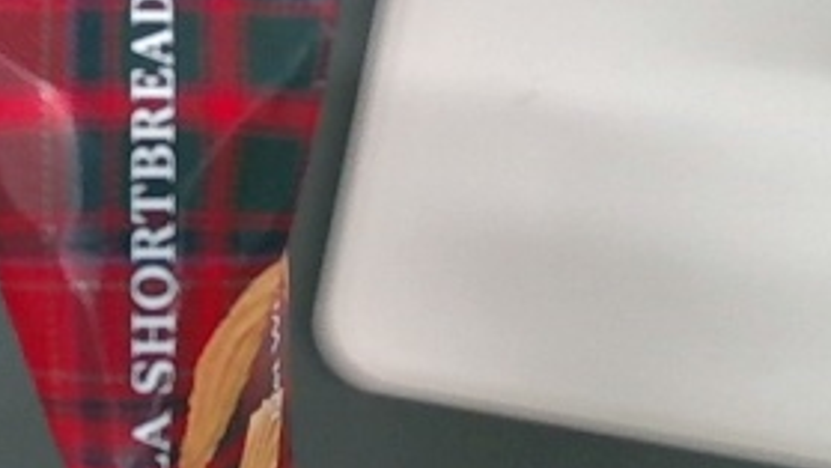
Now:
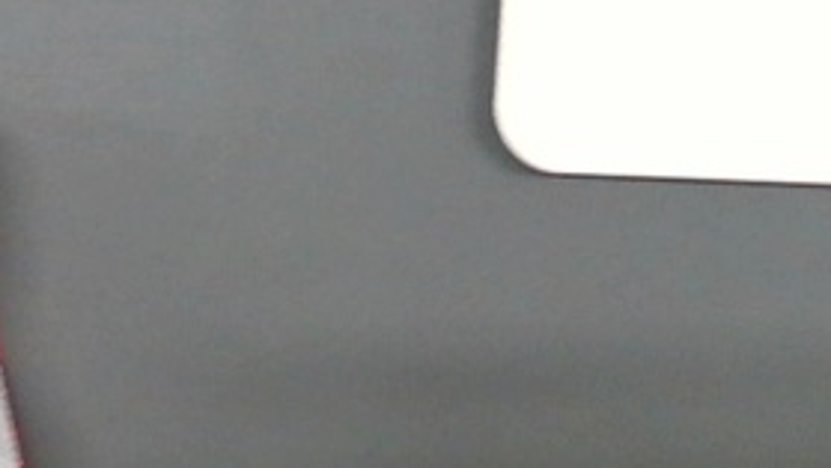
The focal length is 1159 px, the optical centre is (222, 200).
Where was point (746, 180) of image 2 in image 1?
[596, 419]
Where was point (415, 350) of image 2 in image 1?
out of view
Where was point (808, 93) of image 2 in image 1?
[678, 337]
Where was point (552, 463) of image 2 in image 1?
out of view
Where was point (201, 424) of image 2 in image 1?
out of view
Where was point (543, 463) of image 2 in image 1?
out of view
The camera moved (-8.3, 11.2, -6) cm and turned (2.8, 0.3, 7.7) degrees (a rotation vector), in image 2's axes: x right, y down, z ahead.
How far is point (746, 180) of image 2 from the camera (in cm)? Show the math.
In image 1: (596, 419)
Lens distortion: small
With the camera's turn undone = (596, 419) rotated by (-2.8, -0.3, -7.7) degrees = (623, 425)
Shift in y = 425 - 180 = 245 px
Pixels from centre = 425 - 200 = 225 px
Depth = (focal length * move down - pixels from centre * move ahead) / shift = (1159 * 11.2 - 225 * (-6)) / 245 = (12980.8 - (-1350)) / 245 = 14330.8 / 245 = 58.5 cm
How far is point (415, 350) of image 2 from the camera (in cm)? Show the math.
In image 1: out of view, so can't triangulate
Estimated depth: about 59.0 cm
